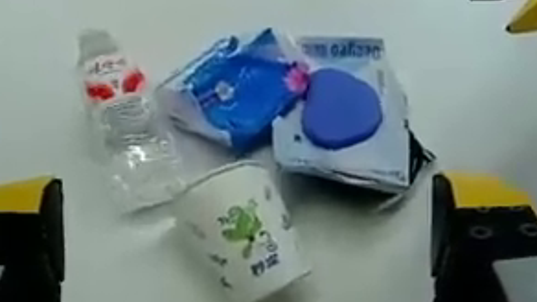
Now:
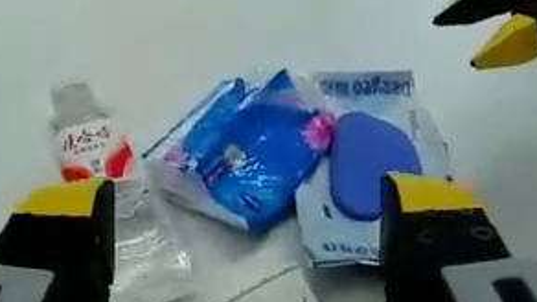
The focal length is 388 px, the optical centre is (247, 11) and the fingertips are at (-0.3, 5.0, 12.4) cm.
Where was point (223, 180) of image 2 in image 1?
[214, 108]
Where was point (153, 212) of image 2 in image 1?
[158, 131]
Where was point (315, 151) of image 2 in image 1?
[292, 93]
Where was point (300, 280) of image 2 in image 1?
[263, 173]
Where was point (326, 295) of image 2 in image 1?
[293, 205]
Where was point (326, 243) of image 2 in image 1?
[293, 158]
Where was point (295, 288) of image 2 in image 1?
[257, 176]
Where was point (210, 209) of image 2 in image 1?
[203, 128]
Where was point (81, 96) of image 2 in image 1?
[103, 39]
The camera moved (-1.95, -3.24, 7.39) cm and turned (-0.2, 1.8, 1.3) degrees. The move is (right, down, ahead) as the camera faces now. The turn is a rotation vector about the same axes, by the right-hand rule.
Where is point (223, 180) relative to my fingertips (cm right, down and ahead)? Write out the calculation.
In image 1: (214, 108)
Lens distortion: too large to triangulate
Depth by eye: about 23.9 cm
Right of the camera: about -1.6 cm
Down from the camera: about 11.2 cm
Offset = (right, down, depth) - fingertips = (-1.6, 11.2, 23.9) - (-0.3, 5.0, 12.4) = (-1.3, 6.2, 11.5) cm
Between the fingers? no
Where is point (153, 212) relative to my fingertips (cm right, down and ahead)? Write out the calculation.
In image 1: (158, 131)
Lens distortion: too large to triangulate
Depth by eye: about 20.0 cm
Right of the camera: about -5.5 cm
Down from the camera: about 11.7 cm
Offset = (right, down, depth) - fingertips = (-5.5, 11.7, 20.0) - (-0.3, 5.0, 12.4) = (-5.2, 6.7, 7.6) cm
Between the fingers? no
